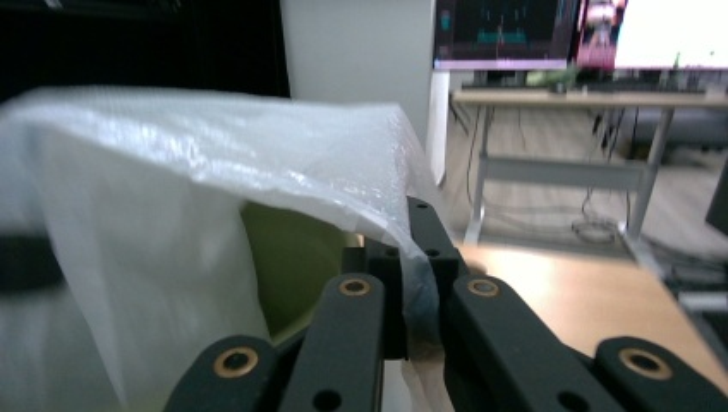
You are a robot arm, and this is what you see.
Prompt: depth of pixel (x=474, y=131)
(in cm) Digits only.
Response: 393.9

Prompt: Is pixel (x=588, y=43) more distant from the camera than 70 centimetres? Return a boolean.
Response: True

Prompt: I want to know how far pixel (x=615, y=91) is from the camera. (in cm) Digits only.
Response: 144.6

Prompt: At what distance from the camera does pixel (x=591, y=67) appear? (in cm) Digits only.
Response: 162.0

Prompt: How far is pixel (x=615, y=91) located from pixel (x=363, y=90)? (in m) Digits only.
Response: 1.084

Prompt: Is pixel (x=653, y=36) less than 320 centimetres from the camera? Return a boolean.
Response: True

